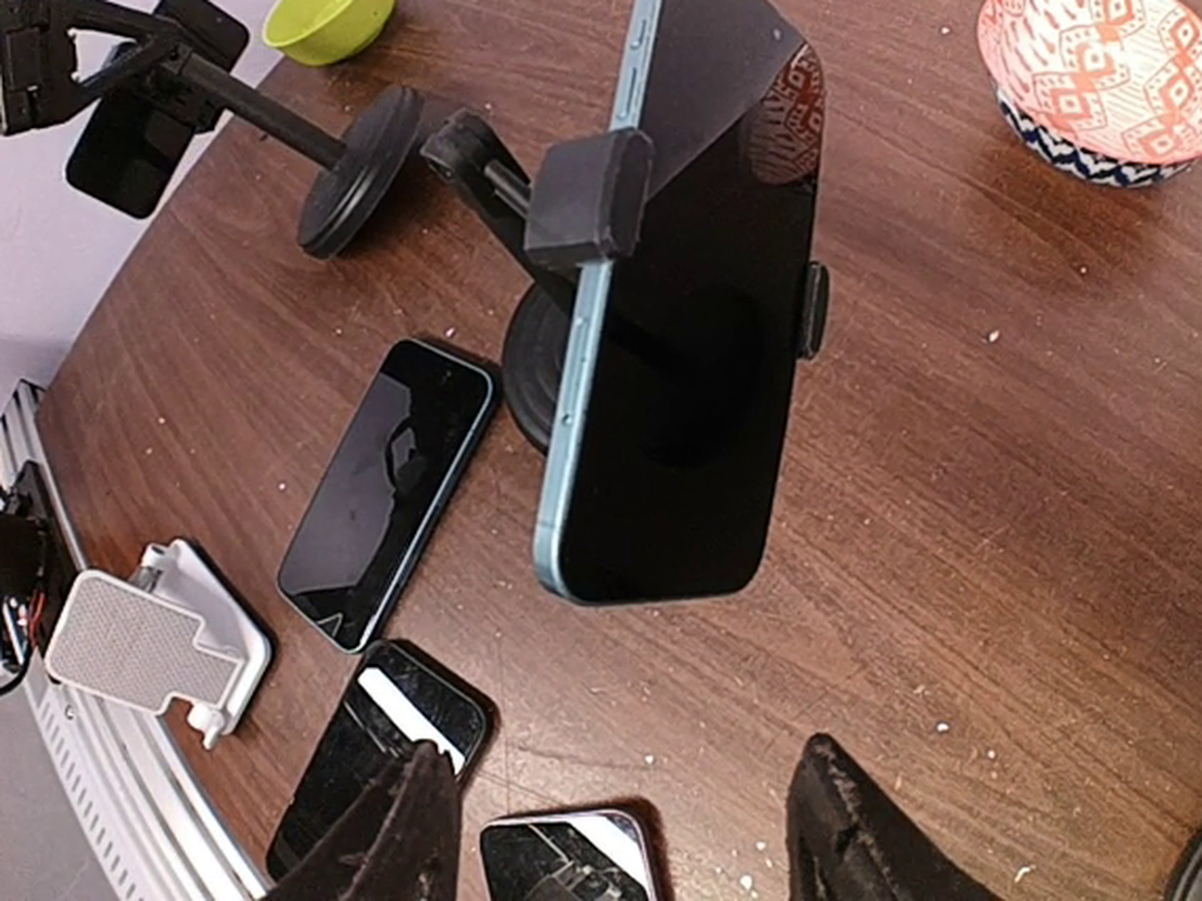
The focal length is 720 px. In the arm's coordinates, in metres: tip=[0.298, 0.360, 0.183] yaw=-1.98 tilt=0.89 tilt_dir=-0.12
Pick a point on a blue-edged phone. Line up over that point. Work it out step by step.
Blue-edged phone: pixel (666, 449)
Going straight down, the gripper lands at: (776, 720)
Offset right in the image ≈ 0.000 m
Offset up in the image ≈ 0.059 m
Image right, in the arm's axes = (cos(yaw), sin(yaw)) = (cos(-1.98), sin(-1.98)) = (-0.398, -0.917)
Image up, in the arm's axes = (-sin(yaw), cos(yaw)) = (0.917, -0.398)
Move = offset right * image right + offset up * image up = 0.000 * (-0.398, -0.917) + 0.059 * (0.917, -0.398) = (0.054, -0.023) m
New position = tip + move = (0.298, 0.360) + (0.054, -0.023) = (0.352, 0.337) m
Length of the move = sqrt(0.054^2 + (-0.023)^2) = 0.059 m
Lined up to begin with (within 0.02 m)? 0.059 >= 0.02, so no
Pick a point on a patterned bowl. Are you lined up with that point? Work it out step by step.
Patterned bowl: pixel (1114, 81)
Going straight down, the gripper lands at: (776, 720)
Offset right in the image ≈ 0.202 m
Offset up in the image ≈ 0.249 m
Image right, in the arm's axes = (cos(yaw), sin(yaw)) = (cos(-1.98), sin(-1.98)) = (-0.398, -0.917)
Image up, in the arm's axes = (-sin(yaw), cos(yaw)) = (0.917, -0.398)
Move = offset right * image right + offset up * image up = 0.202 * (-0.398, -0.917) + 0.249 * (0.917, -0.398) = (0.148, -0.284) m
New position = tip + move = (0.298, 0.360) + (0.148, -0.284) = (0.446, 0.076) m
Length of the move = sqrt(0.148^2 + (-0.284)^2) = 0.320 m
Lined up (within 0.02 m)? 0.320 >= 0.02, so no
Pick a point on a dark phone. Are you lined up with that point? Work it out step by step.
Dark phone: pixel (422, 417)
Going straight down, the gripper lands at: (776, 720)
Offset right in the image ≈ -0.152 m
Offset up in the image ≈ 0.137 m
Image right, in the arm's axes = (cos(yaw), sin(yaw)) = (cos(-1.98), sin(-1.98)) = (-0.398, -0.917)
Image up, in the arm's axes = (-sin(yaw), cos(yaw)) = (0.917, -0.398)
Move = offset right * image right + offset up * image up = -0.152 * (-0.398, -0.917) + 0.137 * (0.917, -0.398) = (0.186, 0.085) m
New position = tip + move = (0.298, 0.360) + (0.186, 0.085) = (0.484, 0.445) m
Length of the move = sqrt(0.186^2 + 0.085^2) = 0.205 m
Lined up (within 0.02 m)? 0.205 >= 0.02, so no
